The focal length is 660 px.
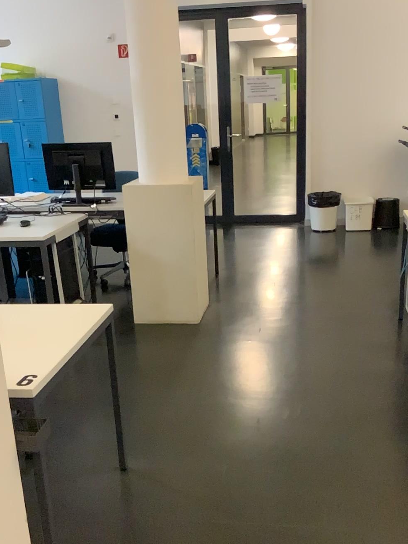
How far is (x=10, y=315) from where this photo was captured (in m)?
2.47

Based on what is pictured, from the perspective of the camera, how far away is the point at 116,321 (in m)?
4.52

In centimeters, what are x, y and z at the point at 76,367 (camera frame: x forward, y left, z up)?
(388, 75, -57)

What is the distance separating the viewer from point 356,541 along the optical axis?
7.27 ft

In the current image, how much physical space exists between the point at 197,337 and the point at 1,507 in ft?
8.72

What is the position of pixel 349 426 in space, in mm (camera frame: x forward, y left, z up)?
(3008, -673, -716)

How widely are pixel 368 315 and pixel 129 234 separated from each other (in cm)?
174

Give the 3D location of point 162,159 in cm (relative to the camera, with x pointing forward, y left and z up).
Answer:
(443, 27, 74)

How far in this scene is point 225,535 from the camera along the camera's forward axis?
228cm

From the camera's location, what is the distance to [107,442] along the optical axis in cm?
299

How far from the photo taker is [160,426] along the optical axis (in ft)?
10.2

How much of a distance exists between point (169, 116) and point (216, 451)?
7.82 feet

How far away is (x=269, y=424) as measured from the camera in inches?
121

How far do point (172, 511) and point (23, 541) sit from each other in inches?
29.6

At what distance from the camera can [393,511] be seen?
7.79 ft

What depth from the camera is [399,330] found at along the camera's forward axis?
4.11m
